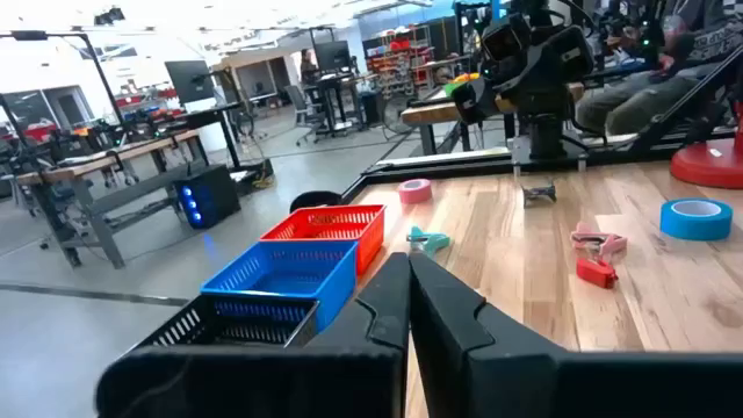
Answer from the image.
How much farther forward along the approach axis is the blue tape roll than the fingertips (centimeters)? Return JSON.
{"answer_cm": 27.3}
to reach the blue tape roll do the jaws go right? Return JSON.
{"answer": true}
